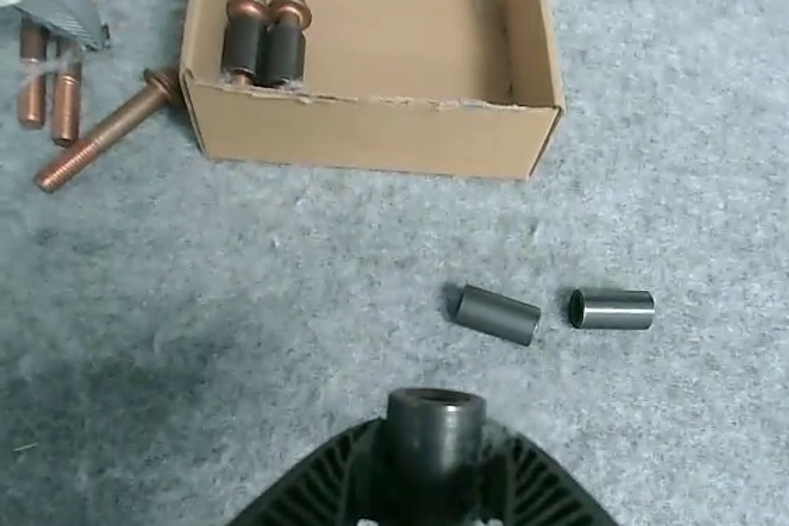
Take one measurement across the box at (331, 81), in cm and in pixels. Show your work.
True size ≈ 15.2 cm
Edge pixels: (181, 81), (561, 81)
Size in pixels = 561 − 181 = 380 px
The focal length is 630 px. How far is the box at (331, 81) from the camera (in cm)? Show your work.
Depth = focal length × true size ÷ size in pixels = 630 × 15.2 ÷ 380 = 25.2 cm
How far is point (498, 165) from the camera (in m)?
0.299
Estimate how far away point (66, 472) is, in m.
0.220
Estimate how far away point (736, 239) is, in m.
0.328
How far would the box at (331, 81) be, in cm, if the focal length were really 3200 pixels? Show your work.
Depth = focal length × true size ÷ size in pixels = 3200 × 15.2 ÷ 380 = 128.0 cm
